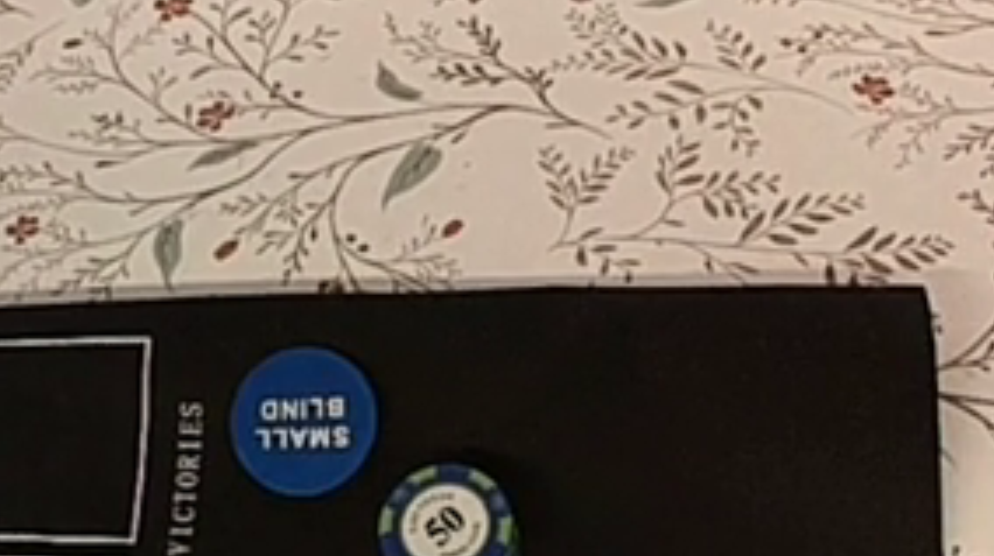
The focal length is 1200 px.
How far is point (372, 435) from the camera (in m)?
0.381
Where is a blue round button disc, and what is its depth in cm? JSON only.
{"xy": [302, 417], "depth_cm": 38.5}
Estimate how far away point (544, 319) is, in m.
0.387
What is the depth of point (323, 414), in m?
0.384
